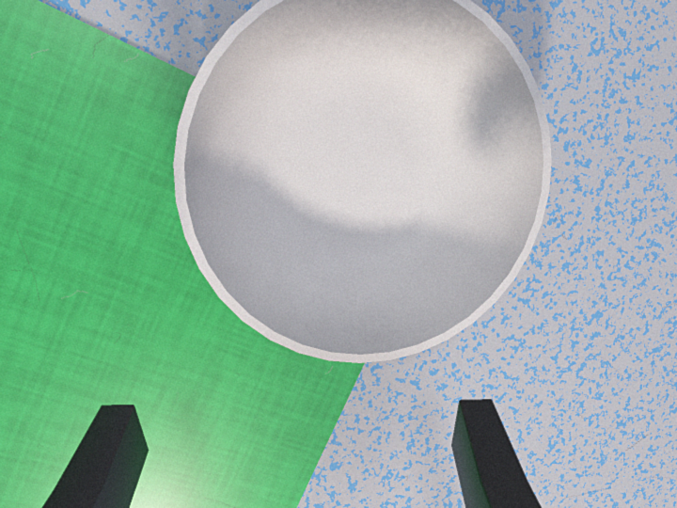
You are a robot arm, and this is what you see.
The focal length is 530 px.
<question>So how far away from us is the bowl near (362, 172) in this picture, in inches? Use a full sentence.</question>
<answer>The camera sees the bowl near (362, 172) at a depth of 8.0 in.</answer>
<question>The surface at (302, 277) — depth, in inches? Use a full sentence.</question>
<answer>The distance between the lens and the surface at (302, 277) is 7.8 in.</answer>
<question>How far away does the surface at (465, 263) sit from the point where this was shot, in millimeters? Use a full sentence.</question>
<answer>Along the camera's viewing axis, the surface at (465, 263) is 200 mm out.</answer>
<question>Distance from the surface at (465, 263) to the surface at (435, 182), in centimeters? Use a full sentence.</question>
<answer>The surface at (435, 182) and the surface at (465, 263) are 3.5 cm apart.</answer>
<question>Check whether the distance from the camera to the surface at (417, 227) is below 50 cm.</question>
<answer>yep</answer>
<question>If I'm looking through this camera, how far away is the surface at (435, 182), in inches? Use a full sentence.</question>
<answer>The camera sees the surface at (435, 182) at a depth of 8.2 in.</answer>
